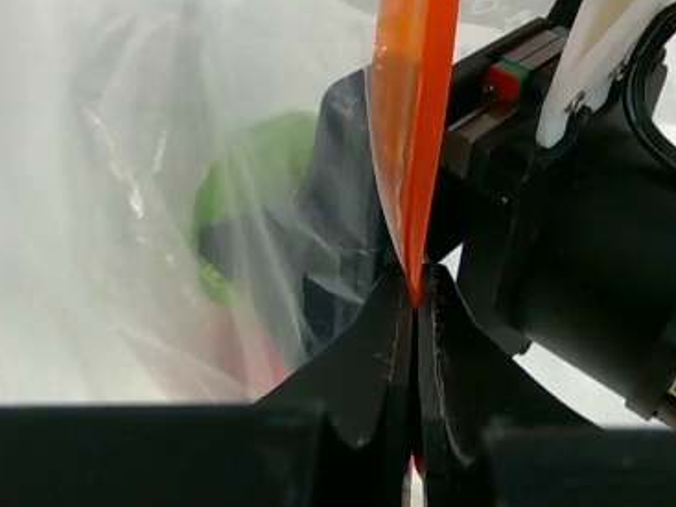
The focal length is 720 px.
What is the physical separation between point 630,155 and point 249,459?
142 millimetres

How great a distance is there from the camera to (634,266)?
0.476ft

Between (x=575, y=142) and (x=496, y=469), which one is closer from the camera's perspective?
(x=496, y=469)

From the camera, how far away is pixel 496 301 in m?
0.160

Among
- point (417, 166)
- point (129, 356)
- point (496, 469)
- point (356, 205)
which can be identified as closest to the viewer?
point (496, 469)

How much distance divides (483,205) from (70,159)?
193mm

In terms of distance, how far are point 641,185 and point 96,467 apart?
0.141m

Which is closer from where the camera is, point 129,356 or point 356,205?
point 356,205

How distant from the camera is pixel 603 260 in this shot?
14.9 centimetres

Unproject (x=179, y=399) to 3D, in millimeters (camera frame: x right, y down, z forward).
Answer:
(-64, 59, 307)

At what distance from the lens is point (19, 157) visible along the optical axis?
275 millimetres

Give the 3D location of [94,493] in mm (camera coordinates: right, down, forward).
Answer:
(-11, 11, 34)

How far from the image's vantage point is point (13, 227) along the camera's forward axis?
27.4cm

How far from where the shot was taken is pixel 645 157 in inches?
6.05

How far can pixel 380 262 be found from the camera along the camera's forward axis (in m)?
0.142

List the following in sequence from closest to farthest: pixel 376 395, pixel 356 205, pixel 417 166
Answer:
pixel 376 395
pixel 417 166
pixel 356 205

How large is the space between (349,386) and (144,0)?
0.259m

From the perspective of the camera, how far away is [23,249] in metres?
0.276

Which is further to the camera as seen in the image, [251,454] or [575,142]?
[575,142]

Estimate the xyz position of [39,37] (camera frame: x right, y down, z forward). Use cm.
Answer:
(-11.3, -8.2, 27.9)

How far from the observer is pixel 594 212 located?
0.495 ft

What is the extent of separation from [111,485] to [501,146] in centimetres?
11.4
